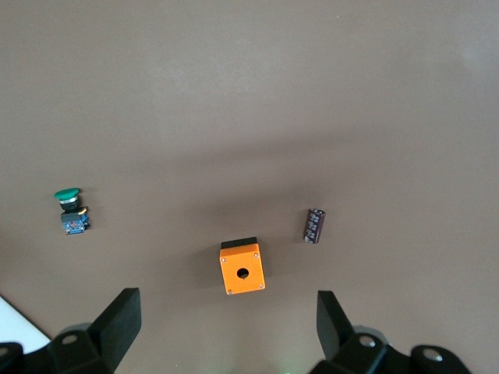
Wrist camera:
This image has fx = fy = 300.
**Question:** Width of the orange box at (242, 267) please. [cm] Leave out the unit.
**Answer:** 7.4

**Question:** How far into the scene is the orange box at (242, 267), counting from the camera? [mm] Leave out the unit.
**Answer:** 542

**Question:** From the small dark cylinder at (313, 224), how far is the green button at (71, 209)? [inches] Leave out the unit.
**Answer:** 17.3

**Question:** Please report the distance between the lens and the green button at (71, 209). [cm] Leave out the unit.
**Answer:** 53.1

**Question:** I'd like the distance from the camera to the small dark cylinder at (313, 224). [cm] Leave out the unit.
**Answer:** 57.0

